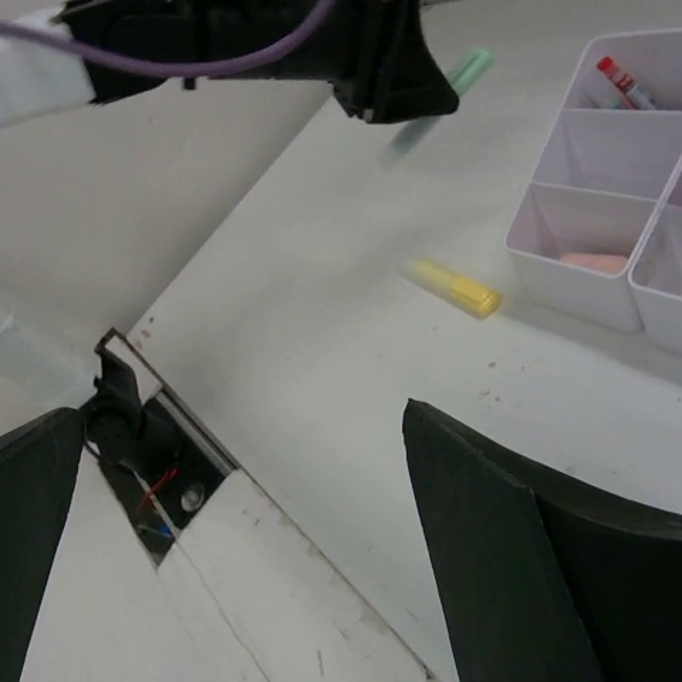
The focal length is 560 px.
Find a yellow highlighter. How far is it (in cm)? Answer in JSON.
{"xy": [452, 287], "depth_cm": 50.7}
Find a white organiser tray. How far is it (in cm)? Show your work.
Position in the image: (581, 192)
Edge pixels: (609, 36), (609, 326)
Size in pixels = 326 - 36 = 290 px
True size ≈ 20.2 cm
Distance from the camera = focal length · true size / size in pixels = 560 · 20.2 / 290 = 39.0 cm
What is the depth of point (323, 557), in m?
0.45
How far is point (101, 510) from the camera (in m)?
0.66
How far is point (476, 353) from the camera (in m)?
0.47
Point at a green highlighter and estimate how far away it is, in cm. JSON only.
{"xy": [478, 60], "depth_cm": 47.1}
